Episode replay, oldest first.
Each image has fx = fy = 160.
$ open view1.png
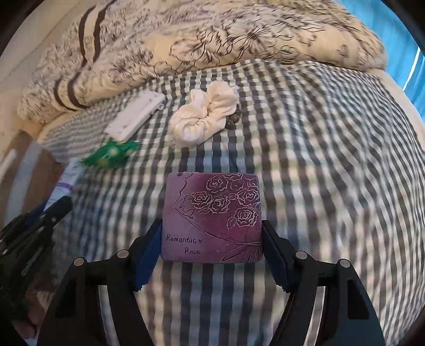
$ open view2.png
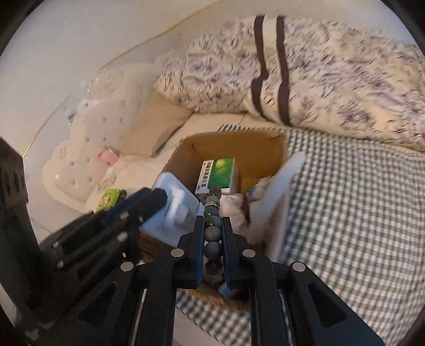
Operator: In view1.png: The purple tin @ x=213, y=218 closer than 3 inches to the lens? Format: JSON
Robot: {"answer": false}
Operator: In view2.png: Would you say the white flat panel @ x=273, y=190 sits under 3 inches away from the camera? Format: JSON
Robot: {"answer": false}
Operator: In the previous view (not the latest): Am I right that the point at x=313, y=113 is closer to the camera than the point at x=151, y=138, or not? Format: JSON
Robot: {"answer": true}
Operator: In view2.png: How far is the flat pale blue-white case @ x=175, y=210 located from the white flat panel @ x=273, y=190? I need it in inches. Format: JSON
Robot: {"answer_in": 4.6}
